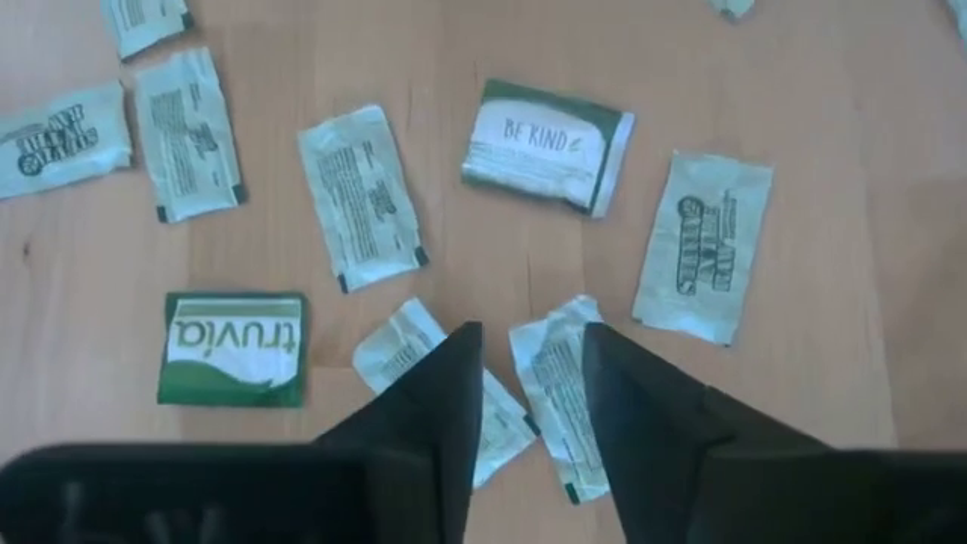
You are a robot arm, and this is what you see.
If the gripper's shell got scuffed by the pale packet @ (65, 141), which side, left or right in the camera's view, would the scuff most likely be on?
left
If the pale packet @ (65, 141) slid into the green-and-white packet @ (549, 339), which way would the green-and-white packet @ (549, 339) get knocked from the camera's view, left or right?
right
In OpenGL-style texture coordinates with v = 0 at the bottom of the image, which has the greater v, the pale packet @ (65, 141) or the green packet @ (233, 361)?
the pale packet
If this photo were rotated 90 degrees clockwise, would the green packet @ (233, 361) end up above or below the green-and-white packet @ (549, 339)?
above
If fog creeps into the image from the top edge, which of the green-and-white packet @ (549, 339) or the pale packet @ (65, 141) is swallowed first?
the pale packet
